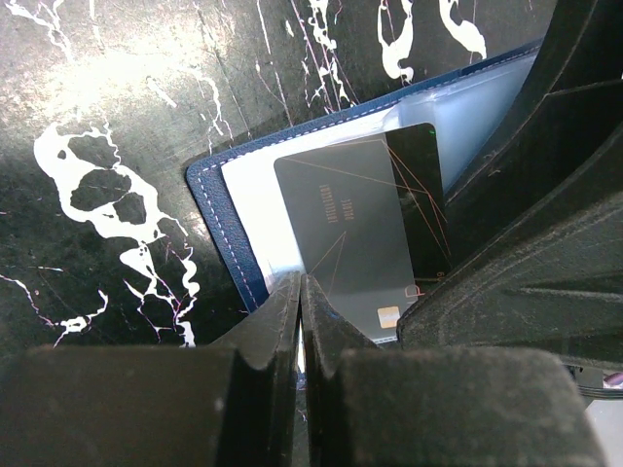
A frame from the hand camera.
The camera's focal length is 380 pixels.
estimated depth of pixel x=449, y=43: 17 cm.
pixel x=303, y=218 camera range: 14 cm.
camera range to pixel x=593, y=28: 10 cm.
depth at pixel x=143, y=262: 13 cm.
